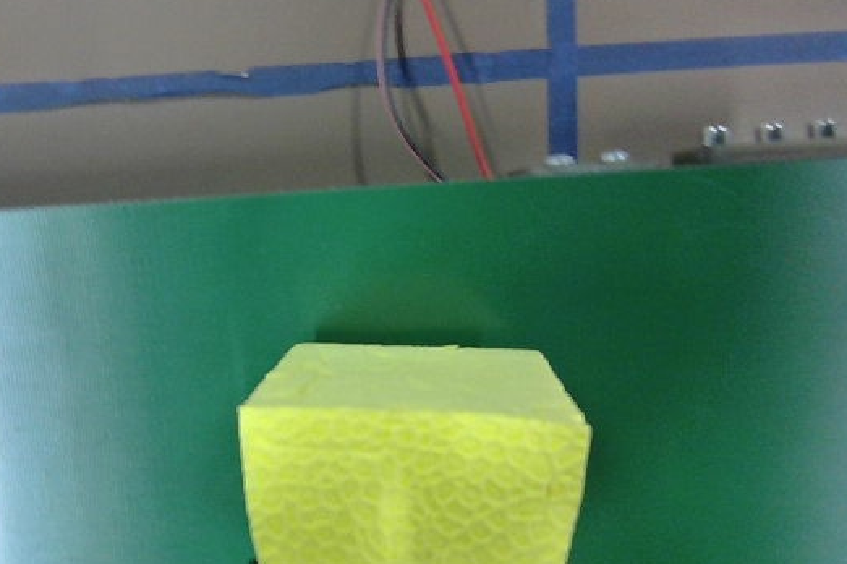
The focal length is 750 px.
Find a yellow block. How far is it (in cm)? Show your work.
Location: (415, 472)
Edges: (251, 529), (572, 529)
Apparent span = 572 - 251 = 321 px
Physical span ≈ 5.8 cm
Distance = focal length × physical span / apparent span = 750 × 5.8 / 321 = 13.6 cm
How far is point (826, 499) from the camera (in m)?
0.200
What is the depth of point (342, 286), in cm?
19.4
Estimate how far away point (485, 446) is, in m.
0.132
